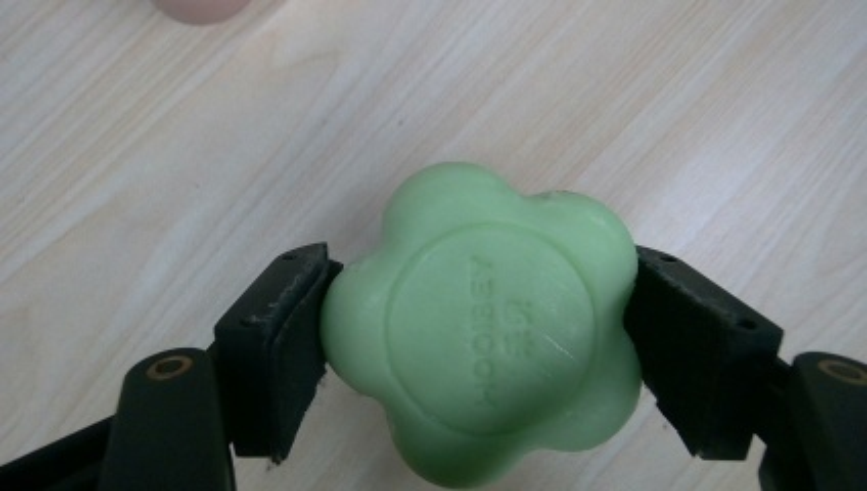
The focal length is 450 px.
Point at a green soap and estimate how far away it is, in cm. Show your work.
Pixel: (473, 334)
Edge pixels: (321, 327), (620, 322)
Apparent size = sqrt((620 - 321)^2 + (327 - 322)^2) = 299 px
Physical size: about 5.6 cm
Distance from the camera = focal length * physical size / apparent size = 450 * 5.6 / 299 = 8.4 cm
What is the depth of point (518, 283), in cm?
7.7
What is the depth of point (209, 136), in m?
0.148
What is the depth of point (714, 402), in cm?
7.0
